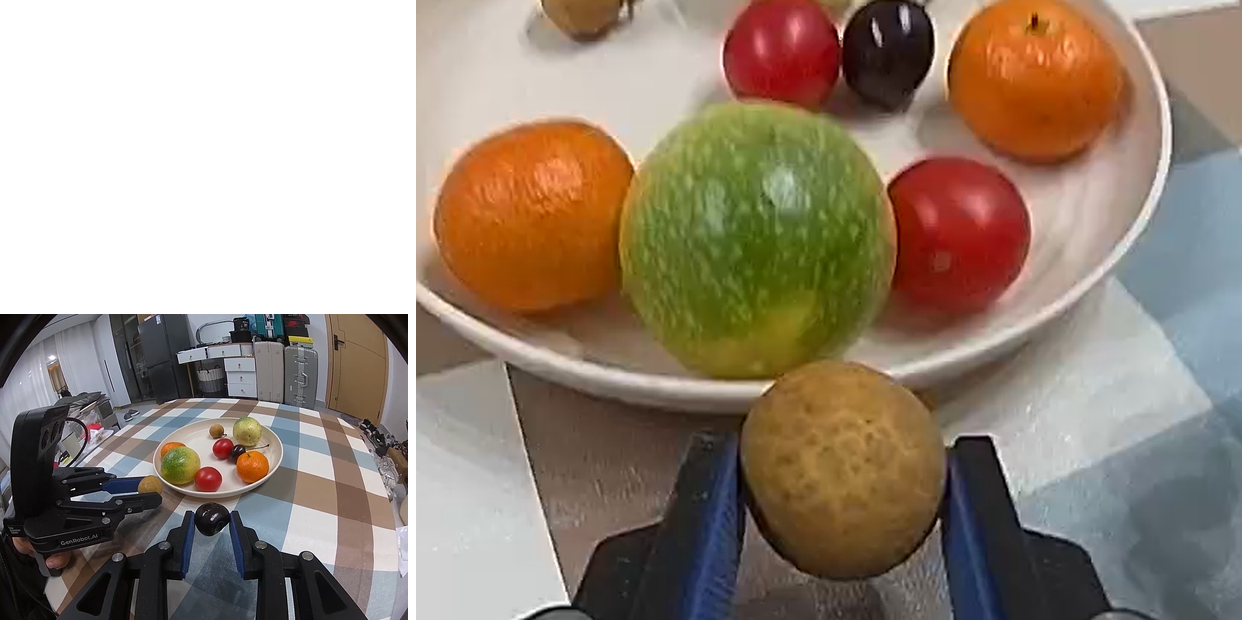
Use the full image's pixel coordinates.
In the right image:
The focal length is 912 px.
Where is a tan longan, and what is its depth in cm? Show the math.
Pixel: (842, 470)
Edges: (843, 359), (843, 582)
Size in the image = 582 - 359 = 223 px
True size ~ 3.0 cm
Distance from the camera = focal length * true size / size in the image = 912 * 3.0 / 223 = 12.3 cm
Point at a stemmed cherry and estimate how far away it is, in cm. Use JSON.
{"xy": [886, 52], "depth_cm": 27.1}
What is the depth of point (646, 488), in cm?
19.5
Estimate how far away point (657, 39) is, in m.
0.303
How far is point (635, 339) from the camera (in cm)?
21.0
